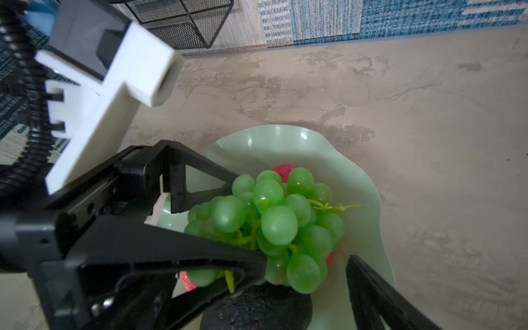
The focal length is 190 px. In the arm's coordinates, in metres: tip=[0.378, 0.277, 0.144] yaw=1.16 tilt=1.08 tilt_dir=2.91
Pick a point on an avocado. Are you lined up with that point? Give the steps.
Avocado: pixel (257, 311)
Going straight down, the gripper lands at: (274, 273)
Gap right in the image ≈ -0.017 m
Gap up in the image ≈ -0.019 m
Image right, in the arm's axes = (cos(yaw), sin(yaw)) = (cos(1.16), sin(1.16)) = (0.399, 0.917)
Image up, in the arm's axes = (-sin(yaw), cos(yaw)) = (-0.917, 0.399)
Move = gap right * image right + gap up * image up = -0.017 * (0.399, 0.917) + (-0.019) * (-0.917, 0.399) = (0.011, -0.023) m
Goal = tip + move = (0.378, 0.277) + (0.011, -0.023) = (0.389, 0.254) m
Length of the move = sqrt(0.011^2 + (-0.023)^2) = 0.025 m
Lined up (within 0.02 m)? 0.025 >= 0.02, so no
